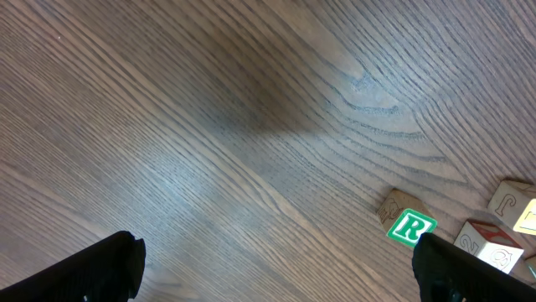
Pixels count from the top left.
Q1. Is the gripper more to the left than the cube near (406, 219) is? Yes or no?
A1. yes

Q2. How much more must the gripper move forward for its fingers to be level with the cube near (406, 219)? Roughly is fine.
A2. 4 inches

